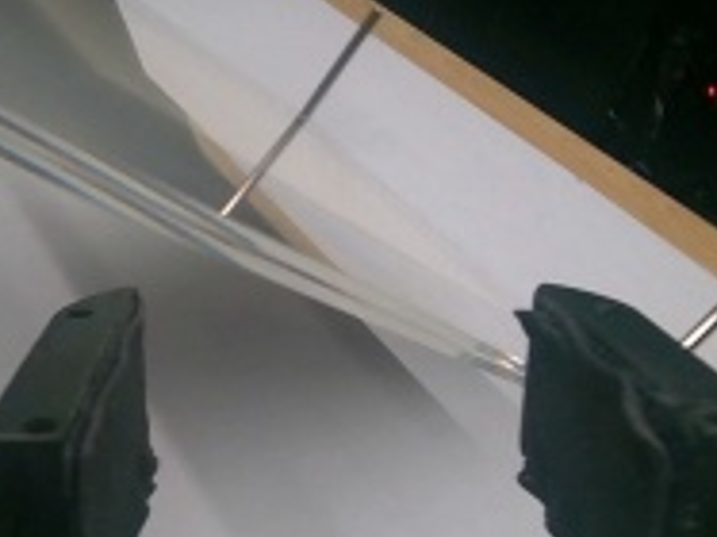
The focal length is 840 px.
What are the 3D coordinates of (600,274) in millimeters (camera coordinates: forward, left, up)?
(408, -112, -3)

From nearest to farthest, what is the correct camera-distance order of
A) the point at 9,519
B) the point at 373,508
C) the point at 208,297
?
the point at 9,519 < the point at 373,508 < the point at 208,297

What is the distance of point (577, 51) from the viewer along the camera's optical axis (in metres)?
1.683

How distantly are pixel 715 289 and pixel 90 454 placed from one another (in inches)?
16.09

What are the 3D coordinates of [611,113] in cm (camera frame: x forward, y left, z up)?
(180.2, -51.4, 31.9)

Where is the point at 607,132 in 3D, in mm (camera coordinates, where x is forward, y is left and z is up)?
(1824, -513, 283)

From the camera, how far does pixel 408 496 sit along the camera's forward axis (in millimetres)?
257

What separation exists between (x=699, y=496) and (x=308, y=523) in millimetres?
178

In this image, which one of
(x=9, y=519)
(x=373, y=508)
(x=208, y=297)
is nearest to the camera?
(x=9, y=519)

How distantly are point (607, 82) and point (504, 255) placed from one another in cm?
145.1

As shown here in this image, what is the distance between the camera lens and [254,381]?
27.7cm

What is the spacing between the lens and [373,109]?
49.2 cm

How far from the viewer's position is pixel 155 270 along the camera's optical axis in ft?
1.017

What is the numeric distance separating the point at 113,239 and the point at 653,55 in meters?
1.777

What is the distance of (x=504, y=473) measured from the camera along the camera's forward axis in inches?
10.90

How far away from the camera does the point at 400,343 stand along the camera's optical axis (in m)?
0.318

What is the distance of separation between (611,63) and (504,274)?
1445mm

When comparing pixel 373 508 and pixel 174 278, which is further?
pixel 174 278

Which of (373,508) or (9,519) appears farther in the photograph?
(373,508)

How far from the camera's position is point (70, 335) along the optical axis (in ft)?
0.284

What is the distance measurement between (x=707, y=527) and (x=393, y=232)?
12.39 inches

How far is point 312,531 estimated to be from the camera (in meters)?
0.235
